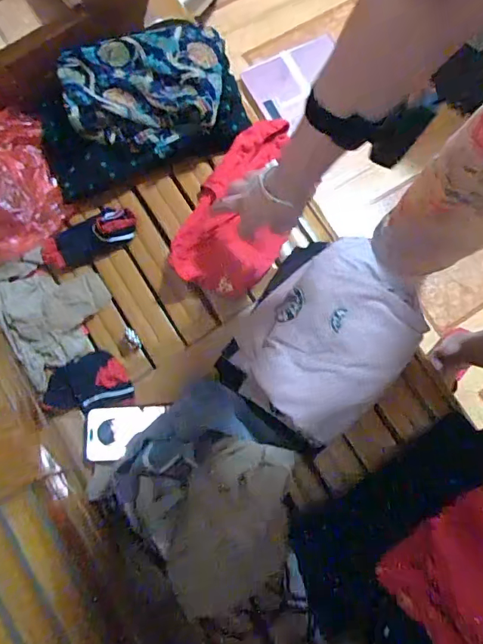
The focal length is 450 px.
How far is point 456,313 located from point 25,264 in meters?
0.87

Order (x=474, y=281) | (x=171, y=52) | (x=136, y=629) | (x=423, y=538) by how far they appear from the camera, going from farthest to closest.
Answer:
(x=474, y=281)
(x=171, y=52)
(x=423, y=538)
(x=136, y=629)

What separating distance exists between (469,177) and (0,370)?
2.217 ft

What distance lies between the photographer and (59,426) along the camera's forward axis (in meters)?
0.64

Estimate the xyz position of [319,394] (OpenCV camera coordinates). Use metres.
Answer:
(0.098, 0.091, 0.563)

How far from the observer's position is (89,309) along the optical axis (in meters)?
0.69

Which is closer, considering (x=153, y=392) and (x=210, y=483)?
(x=210, y=483)

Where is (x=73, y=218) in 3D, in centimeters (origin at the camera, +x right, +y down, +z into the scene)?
(-26.7, -16.4, 70.9)

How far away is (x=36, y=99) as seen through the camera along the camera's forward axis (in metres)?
0.70

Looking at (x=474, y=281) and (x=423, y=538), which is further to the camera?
(x=474, y=281)

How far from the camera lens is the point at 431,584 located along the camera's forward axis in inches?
19.11

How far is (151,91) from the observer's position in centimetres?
65.1

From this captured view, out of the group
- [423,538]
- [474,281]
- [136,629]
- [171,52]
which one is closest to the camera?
[136,629]

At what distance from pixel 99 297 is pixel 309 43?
0.82 m

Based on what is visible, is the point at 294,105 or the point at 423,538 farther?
the point at 294,105

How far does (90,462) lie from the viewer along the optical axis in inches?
24.82

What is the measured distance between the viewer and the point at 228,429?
0.61 meters

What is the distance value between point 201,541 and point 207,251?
0.38m

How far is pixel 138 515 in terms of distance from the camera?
0.56 m

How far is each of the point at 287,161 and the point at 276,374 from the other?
0.844 feet

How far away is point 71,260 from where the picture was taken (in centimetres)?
69.7

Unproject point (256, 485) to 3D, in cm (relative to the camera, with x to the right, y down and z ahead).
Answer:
(1.9, 21.3, 58.2)

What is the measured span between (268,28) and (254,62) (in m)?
0.11
